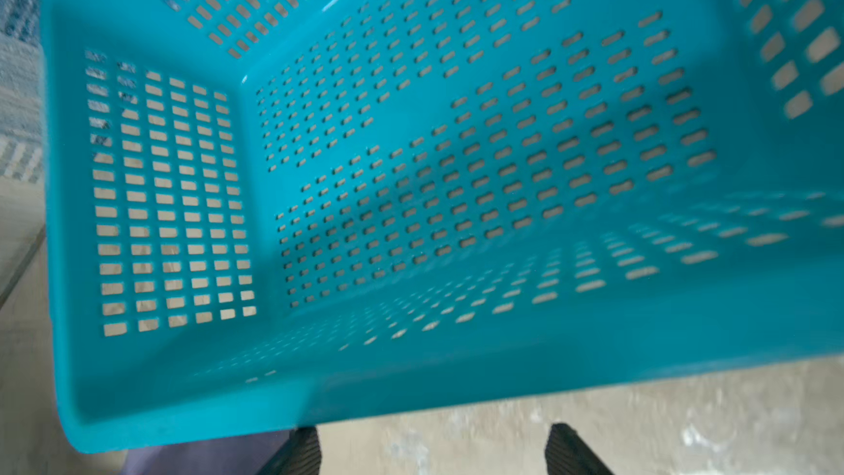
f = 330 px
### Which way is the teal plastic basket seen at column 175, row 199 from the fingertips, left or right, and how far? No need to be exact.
left: 16 cm

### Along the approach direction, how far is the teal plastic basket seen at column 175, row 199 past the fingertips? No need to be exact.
about 13 cm

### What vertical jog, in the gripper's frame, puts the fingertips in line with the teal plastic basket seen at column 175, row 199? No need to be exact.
up: 3 cm

